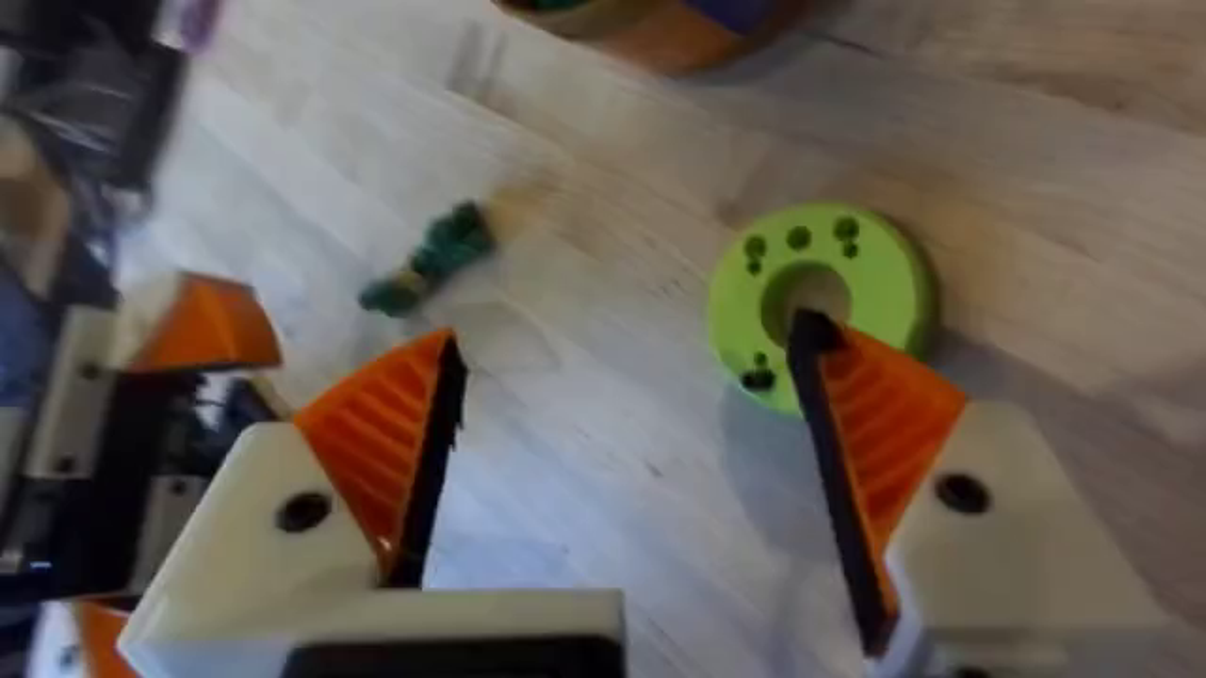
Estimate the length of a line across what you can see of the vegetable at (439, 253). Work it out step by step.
Real size ≈ 9.9 cm
Edge pixels: (365, 308), (485, 220)
Size in pixels = √((485 − 365)² + (308 − 220)²) = 149 px
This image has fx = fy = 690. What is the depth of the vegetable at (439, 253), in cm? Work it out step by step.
Distance from the camera = focal length × real size ÷ size in pixels = 690 × 9.9 ÷ 149 = 45.8 cm
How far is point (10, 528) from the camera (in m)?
0.272
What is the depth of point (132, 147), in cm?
77.4
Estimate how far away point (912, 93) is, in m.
0.293
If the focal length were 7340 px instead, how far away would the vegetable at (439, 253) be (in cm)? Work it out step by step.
Distance from the camera = focal length × real size ÷ size in pixels = 7340 × 9.9 ÷ 149 = 487.7 cm
